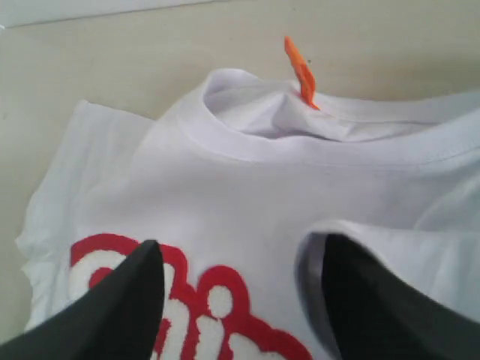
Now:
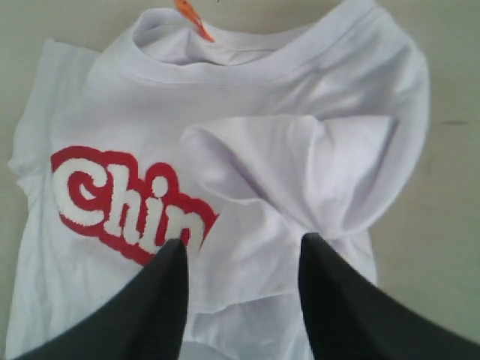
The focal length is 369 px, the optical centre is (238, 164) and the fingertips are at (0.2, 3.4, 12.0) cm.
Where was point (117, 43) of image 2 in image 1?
[179, 107]
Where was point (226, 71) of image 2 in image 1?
[341, 150]
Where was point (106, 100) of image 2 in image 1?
[156, 179]
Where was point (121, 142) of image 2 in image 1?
[167, 233]
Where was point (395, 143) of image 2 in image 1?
out of view
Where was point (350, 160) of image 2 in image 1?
out of view
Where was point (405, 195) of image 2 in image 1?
out of view
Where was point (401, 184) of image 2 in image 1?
out of view
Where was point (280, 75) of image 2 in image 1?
[435, 160]
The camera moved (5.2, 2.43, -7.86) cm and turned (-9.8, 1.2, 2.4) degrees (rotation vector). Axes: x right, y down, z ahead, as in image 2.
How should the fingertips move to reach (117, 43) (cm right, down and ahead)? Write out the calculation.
Match in image 1: (179, 107)
Lens distortion: small
Corrected for the turn = (179, 107) rotated by (9.8, -1.2, -2.4) degrees = (165, 42)
Shift in x = 165 − 117 = 48 px
Pixels from centre = 165 − 238 = -73 px
Depth = (focal length × move right − pixels from centre × move ahead) / shift = (369 × 5.2 − (-73) × (-7.86)) / 48 = (1918.8 − 573.78) / 48 = 1345.02 / 48 = 28.0 cm
Right of the camera = (x − centre x) × depth / focal length = (117 − 238) × 28.0 / 369 = -9.2 cm
Down from the camera = (y − centre y) × depth / focal length = (43 − 164) × 28.0 / 369 = -9.2 cm
From the fingertips = (right, down, depth) − fingertips = (-9.2, -9.2, 28.0) − (0.2, 3.4, 12.0) = (-9.4, -12.6, 16.0) cm
If I closed now, would that point be between the fingertips? no
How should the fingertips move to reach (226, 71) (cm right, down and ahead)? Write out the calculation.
Match in image 1: (341, 150)
Lens distortion: small
Corrected for the turn = (341, 150) rotated by (9.8, -1.2, -2.4) degrees = (333, 82)
Shift in x = 333 − 226 = 107 px
Pixels from centre = 333 − 238 = 95 px
Depth = (focal length × move right − pixels from centre × move ahead) / shift = (369 × 5.2 − 95 × (-7.86)) / 107 = (1918.8 − (-746.7)) / 107 = 2665.5 / 107 = 24.9 cm
Right of the camera = (x − centre x) × depth / focal length = (226 − 238) × 24.9 / 369 = -0.8 cm
Down from the camera = (y − centre y) × depth / focal length = (71 − 164) × 24.9 / 369 = -6.3 cm
From the fingertips = (right, down, depth) − fingertips = (-0.8, -6.3, 24.9) − (0.2, 3.4, 12.0) = (-1.0, -9.7, 12.9) cm
If I closed now, would that point be between the fingertips? no
